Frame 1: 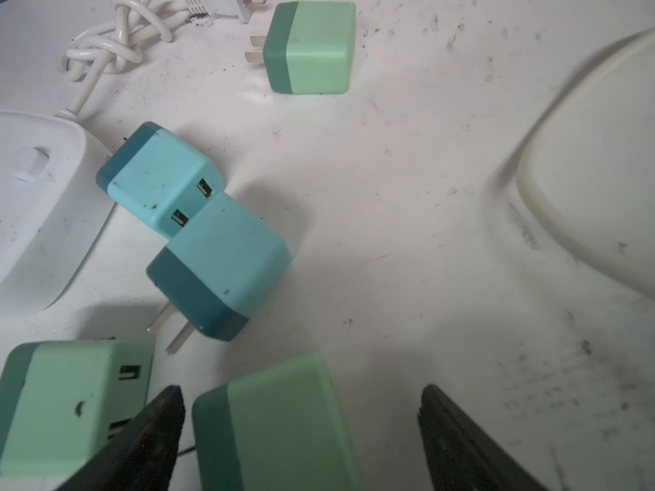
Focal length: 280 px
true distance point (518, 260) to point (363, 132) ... 9.1 cm
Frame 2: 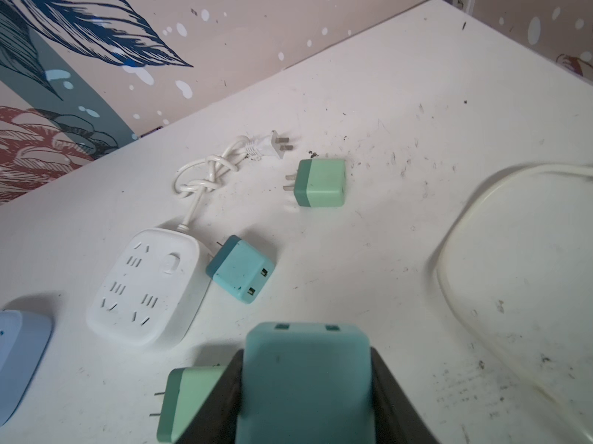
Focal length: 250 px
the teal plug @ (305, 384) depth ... 7.6 cm
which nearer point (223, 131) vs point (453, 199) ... point (453, 199)
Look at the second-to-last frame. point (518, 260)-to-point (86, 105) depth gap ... 5.7 cm
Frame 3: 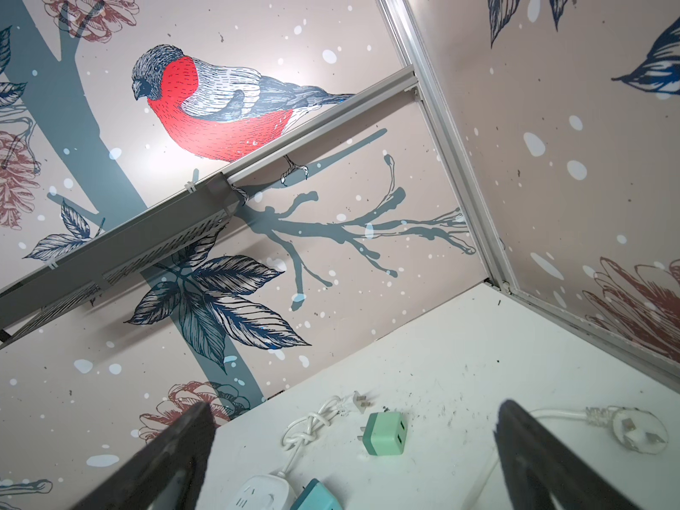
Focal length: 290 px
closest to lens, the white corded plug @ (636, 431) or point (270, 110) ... the white corded plug @ (636, 431)
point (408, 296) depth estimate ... 62.8 cm
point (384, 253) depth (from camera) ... 61.3 cm
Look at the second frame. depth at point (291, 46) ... 40.3 cm
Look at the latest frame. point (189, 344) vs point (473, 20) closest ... point (473, 20)
